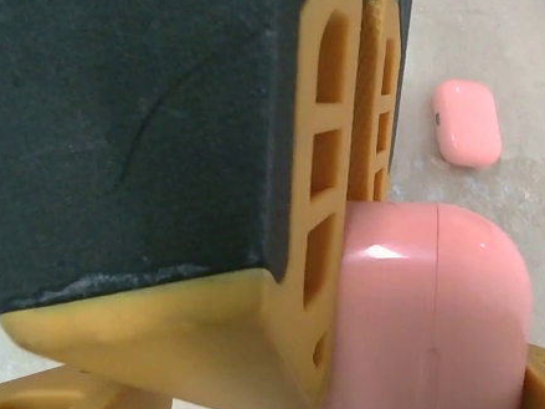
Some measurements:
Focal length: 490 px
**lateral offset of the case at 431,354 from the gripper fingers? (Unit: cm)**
right 1.4

